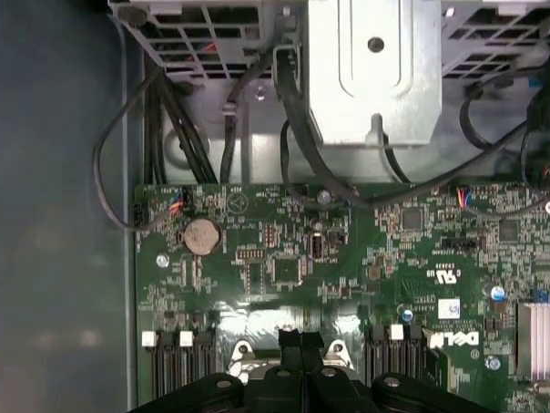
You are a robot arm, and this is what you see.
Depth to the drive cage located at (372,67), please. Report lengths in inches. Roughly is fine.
approx. 5 inches
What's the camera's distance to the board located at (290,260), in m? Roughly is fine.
approx. 0.21 meters
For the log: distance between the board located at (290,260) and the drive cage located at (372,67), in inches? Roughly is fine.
approx. 5 inches
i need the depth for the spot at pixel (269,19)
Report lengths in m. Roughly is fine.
approx. 0.15 meters
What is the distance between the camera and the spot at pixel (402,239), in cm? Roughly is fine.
approx. 21 centimeters
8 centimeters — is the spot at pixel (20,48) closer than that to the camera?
no
